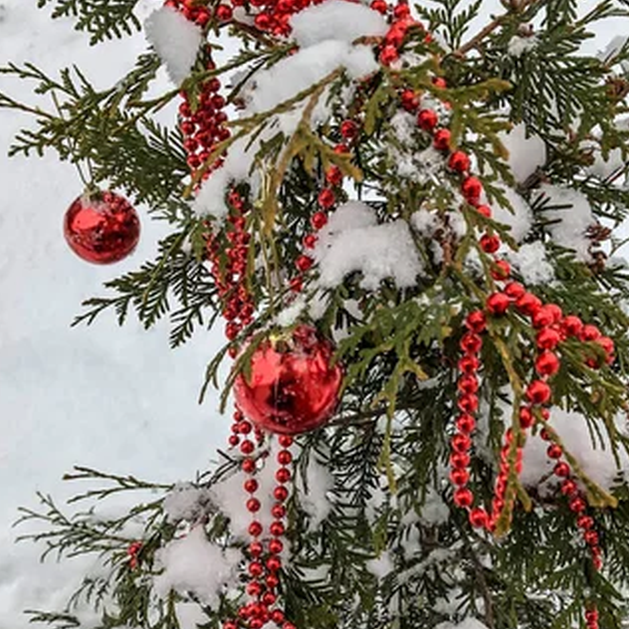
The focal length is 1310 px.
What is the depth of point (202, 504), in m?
0.917
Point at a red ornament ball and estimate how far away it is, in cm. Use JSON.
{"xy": [291, 385], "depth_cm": 72.0}
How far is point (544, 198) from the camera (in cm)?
87.7
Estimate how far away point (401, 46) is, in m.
0.711
